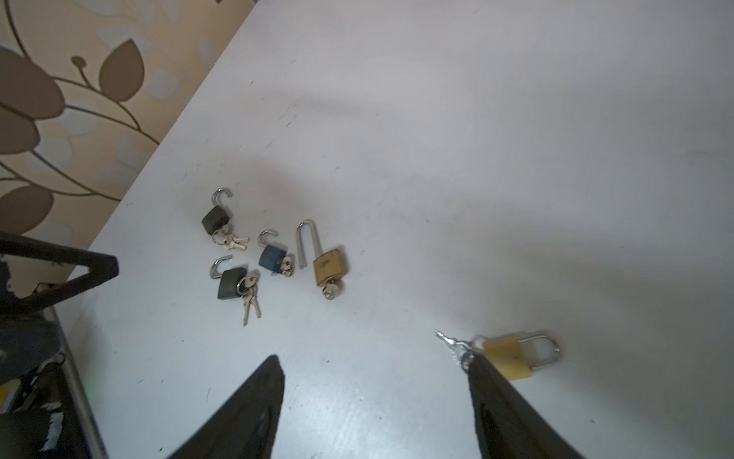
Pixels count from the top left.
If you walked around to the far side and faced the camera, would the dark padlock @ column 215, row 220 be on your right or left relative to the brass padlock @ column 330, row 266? Right
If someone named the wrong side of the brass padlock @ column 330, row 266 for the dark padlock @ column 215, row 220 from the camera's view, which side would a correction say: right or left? Left
